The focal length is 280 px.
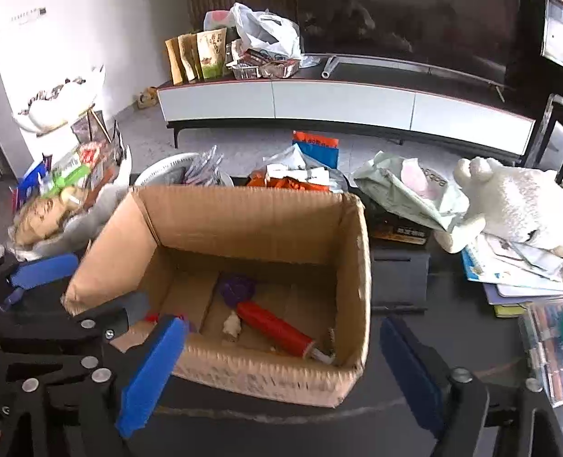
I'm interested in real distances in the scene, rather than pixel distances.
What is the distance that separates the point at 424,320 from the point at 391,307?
46mm

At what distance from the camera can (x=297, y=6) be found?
107.8cm

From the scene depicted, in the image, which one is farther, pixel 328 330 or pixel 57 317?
pixel 328 330

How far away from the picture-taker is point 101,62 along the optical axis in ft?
6.01

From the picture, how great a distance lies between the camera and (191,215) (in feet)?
0.88

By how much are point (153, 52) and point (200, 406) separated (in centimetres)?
331.8

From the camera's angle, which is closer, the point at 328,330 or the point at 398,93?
the point at 328,330

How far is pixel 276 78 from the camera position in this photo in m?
1.15

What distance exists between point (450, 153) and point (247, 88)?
1.11 m

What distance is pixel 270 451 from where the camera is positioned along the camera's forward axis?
0.21 m

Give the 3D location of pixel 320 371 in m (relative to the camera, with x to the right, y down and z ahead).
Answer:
(0.021, 0.077, 0.136)

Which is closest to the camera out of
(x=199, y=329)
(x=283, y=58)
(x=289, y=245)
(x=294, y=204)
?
(x=294, y=204)

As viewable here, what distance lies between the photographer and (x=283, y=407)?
9.60 inches

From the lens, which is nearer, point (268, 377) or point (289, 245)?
point (268, 377)

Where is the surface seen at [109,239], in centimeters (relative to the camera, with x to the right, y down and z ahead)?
(-16.6, 0.9, 23.4)

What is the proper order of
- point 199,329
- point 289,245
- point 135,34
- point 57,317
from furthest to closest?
point 135,34
point 199,329
point 289,245
point 57,317

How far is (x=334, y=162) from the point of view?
1.248ft

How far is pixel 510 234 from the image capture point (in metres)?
0.30

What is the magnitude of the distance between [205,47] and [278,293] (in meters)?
1.36

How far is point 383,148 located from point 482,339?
1.26 metres

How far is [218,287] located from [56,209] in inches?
11.17

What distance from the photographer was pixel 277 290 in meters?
0.33

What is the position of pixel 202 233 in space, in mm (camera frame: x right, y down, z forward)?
(-81, 5, 278)
